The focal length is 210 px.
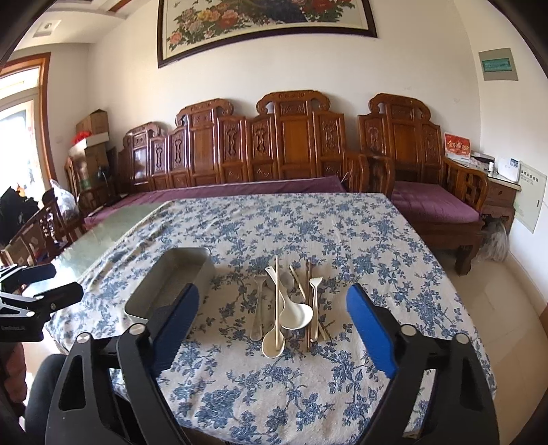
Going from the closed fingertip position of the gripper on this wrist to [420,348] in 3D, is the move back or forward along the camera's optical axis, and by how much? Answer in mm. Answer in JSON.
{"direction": "back", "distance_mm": 73}

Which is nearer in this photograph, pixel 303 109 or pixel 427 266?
pixel 427 266

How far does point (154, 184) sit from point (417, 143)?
85.89 inches

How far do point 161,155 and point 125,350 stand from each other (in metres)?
1.907

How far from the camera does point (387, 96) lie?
1112 mm

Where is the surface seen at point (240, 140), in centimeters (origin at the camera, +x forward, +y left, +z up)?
(142.7, 23.3, 66.1)

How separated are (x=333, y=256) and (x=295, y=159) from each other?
1085mm

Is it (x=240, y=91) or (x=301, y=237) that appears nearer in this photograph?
(x=301, y=237)

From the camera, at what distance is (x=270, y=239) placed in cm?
55.5

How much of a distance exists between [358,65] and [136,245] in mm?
1709

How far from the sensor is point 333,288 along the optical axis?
1.236 feet

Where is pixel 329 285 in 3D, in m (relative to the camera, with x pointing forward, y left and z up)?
(0.383, -0.109, -0.105)

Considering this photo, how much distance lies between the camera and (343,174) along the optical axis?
1369mm

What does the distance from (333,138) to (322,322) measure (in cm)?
131.2

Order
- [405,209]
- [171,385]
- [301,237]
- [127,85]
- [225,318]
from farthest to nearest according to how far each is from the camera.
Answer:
1. [127,85]
2. [405,209]
3. [301,237]
4. [225,318]
5. [171,385]

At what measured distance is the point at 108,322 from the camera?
309 millimetres

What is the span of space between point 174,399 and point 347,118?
5.425 feet

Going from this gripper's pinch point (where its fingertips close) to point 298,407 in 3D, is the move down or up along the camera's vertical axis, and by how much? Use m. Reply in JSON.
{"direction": "down", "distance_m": 0.183}

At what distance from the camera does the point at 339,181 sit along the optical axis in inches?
49.89

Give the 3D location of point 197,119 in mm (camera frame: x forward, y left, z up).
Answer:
(1426, 597, 886)

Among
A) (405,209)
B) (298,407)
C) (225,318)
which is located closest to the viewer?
(298,407)

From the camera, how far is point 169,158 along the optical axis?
1567 mm

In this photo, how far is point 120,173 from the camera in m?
1.699

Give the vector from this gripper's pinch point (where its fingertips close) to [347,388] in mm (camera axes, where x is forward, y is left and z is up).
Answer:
(77, -96, -168)

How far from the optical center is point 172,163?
157.1 centimetres

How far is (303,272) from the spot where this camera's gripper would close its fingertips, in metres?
0.308

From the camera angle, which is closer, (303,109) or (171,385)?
(171,385)
